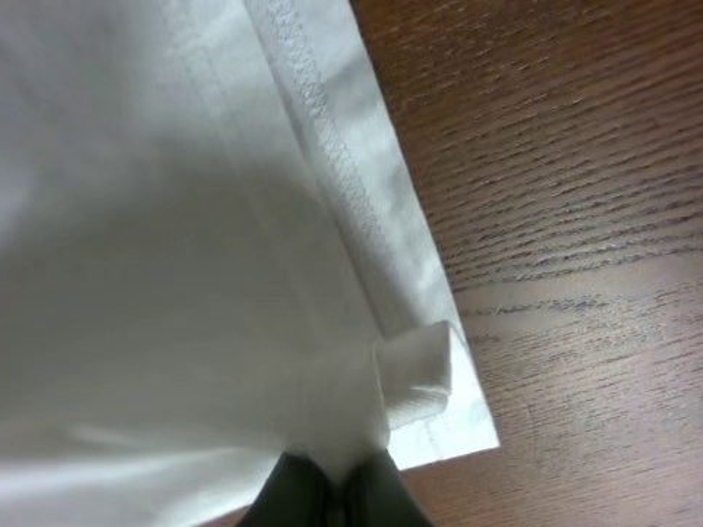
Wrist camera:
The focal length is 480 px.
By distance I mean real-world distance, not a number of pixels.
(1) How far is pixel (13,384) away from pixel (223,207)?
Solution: The distance separating pixel (13,384) and pixel (223,207) is roughly 102mm.
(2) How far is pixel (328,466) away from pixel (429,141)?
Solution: The distance separating pixel (328,466) and pixel (429,141) is roughly 91mm.
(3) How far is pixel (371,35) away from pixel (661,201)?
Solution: The distance separating pixel (371,35) and pixel (661,201) is roughly 95mm.
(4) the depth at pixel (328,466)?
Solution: In camera coordinates, pixel (328,466) has a depth of 71mm.
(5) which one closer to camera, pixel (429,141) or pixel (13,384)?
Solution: Looking at pixel (429,141) and pixel (13,384), what sits nearer the lens is pixel (429,141).
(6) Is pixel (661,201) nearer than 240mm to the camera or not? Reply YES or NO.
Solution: YES
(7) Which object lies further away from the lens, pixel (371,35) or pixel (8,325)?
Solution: Of the two, pixel (371,35) and pixel (8,325), the farther is pixel (8,325).
